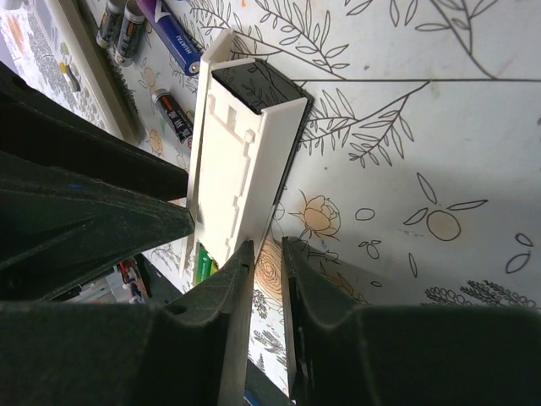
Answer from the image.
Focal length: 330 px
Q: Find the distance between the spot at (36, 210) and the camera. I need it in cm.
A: 11.9 centimetres.
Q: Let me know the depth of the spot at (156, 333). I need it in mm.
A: 33 millimetres.
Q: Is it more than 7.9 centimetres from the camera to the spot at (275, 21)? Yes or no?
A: Yes.
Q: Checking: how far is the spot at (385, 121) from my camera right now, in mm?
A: 92 millimetres.
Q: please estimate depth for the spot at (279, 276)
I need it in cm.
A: 16.8 centimetres.
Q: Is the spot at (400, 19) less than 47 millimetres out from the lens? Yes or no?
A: No.
